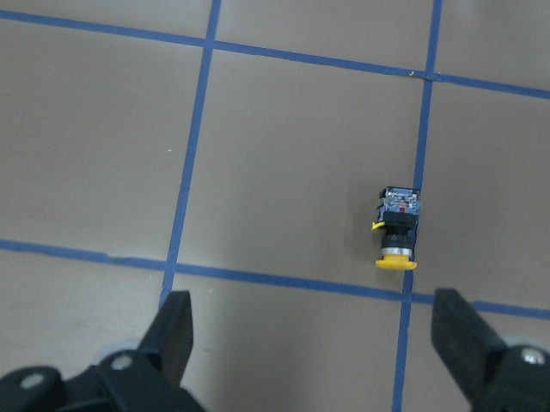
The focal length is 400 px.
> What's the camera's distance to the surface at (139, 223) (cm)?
40.1
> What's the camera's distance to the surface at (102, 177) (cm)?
40.5
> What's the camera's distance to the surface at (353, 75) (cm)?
43.1
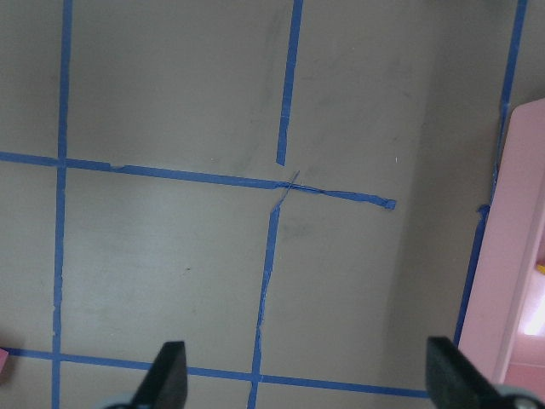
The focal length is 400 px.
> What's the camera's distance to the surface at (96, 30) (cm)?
41.7
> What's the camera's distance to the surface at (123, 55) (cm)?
42.1
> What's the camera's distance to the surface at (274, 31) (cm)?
41.7
